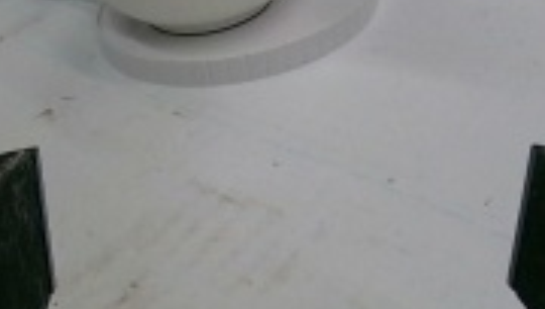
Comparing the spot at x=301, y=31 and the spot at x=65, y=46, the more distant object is the spot at x=65, y=46.
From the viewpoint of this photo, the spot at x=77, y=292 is 24 cm away.
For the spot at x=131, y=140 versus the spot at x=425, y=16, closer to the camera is the spot at x=131, y=140.
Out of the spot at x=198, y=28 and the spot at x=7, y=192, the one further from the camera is the spot at x=198, y=28.
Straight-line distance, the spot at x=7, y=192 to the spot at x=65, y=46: 33 cm.
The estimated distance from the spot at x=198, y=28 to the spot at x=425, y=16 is 12 cm.
